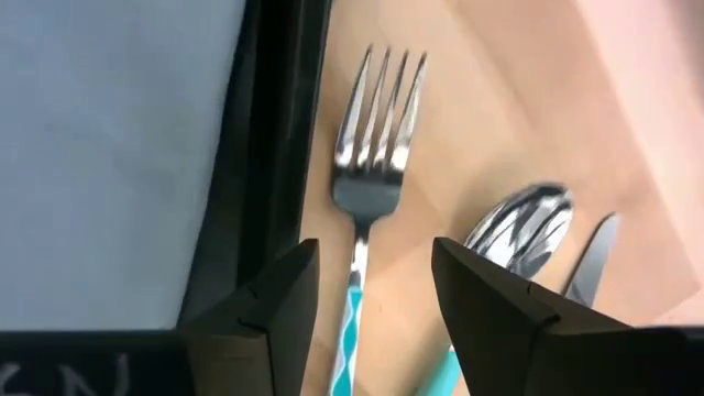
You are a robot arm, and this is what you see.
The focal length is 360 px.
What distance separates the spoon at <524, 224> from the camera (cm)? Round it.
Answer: 15 cm
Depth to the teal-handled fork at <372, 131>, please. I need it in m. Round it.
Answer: 0.14 m
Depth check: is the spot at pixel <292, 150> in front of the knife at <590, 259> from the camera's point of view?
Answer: Yes
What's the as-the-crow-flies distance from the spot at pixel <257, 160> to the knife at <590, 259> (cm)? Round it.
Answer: 16 cm
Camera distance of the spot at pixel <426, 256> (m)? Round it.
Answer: 0.16 m
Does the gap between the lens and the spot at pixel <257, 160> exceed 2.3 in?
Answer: Yes
